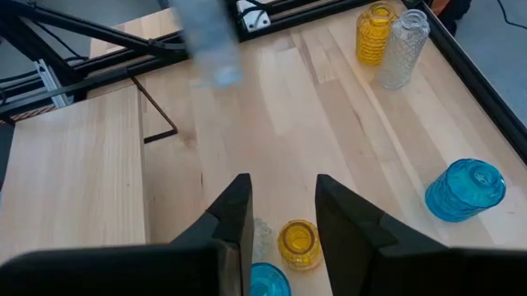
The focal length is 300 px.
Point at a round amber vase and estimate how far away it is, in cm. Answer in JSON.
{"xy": [376, 19], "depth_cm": 48.9}
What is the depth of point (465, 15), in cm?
159.2
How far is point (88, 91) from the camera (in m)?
0.660
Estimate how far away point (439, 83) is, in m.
0.516
